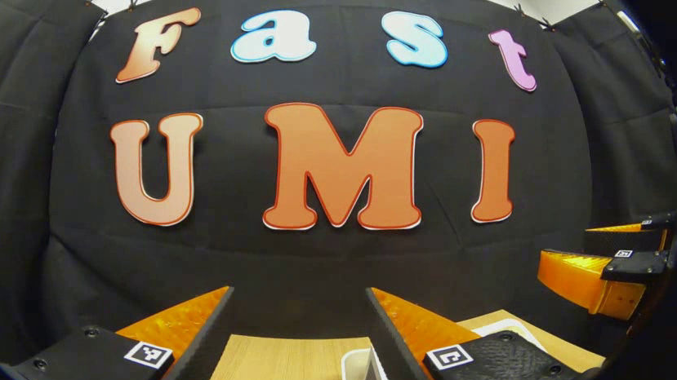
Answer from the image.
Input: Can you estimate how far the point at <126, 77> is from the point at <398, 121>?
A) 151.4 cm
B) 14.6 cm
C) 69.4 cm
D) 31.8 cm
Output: C)
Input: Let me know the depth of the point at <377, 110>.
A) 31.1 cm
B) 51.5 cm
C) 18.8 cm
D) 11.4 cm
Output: B)
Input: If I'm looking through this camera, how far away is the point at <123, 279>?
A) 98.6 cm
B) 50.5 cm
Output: B)
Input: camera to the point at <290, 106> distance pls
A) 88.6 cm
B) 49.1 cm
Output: B)
